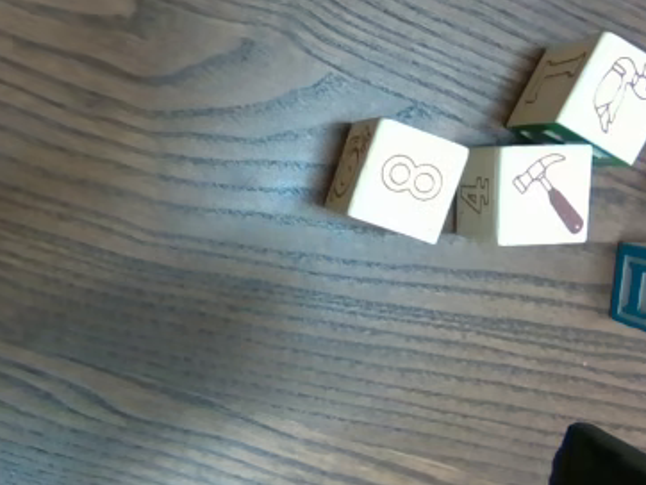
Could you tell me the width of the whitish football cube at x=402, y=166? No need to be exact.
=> 4 centimeters.
